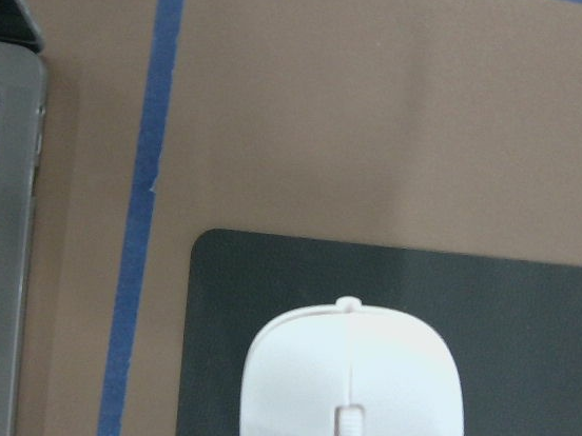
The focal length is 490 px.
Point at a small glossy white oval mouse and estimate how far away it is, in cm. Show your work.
Location: (351, 402)
Opposite edges: (241, 395), (461, 395)
Size in pixels = 461 - 241 = 220 px
Real size ≈ 5.7 cm
Depth = focal length * real size / size in pixels = 490 * 5.7 / 220 = 12.7 cm
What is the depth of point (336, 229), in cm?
20.0
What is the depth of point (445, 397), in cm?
12.5
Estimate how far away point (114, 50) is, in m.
0.189
